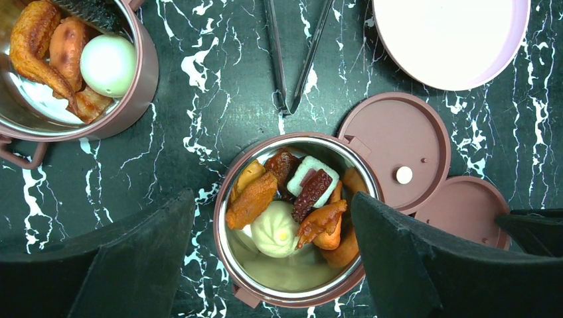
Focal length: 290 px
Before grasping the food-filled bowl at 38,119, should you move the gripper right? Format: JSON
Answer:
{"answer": false}
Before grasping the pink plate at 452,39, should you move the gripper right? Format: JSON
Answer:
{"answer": true}
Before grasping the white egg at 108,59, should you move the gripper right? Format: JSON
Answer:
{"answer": false}
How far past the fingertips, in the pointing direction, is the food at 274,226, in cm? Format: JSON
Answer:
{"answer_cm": 5}
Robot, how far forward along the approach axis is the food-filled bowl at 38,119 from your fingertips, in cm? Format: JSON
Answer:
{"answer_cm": 10}
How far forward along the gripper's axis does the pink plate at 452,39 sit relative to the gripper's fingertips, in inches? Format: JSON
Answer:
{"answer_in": 10}
